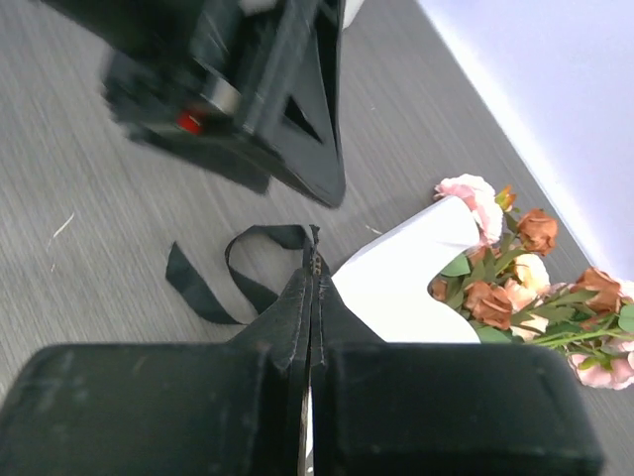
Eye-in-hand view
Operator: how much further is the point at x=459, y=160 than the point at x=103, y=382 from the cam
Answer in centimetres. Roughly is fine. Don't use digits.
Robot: Fifty centimetres.
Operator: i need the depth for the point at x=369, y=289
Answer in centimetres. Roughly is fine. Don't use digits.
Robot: Thirty-two centimetres.
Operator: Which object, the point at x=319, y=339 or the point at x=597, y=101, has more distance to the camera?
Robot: The point at x=597, y=101.
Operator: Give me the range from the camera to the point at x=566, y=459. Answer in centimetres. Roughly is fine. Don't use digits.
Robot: Three centimetres.
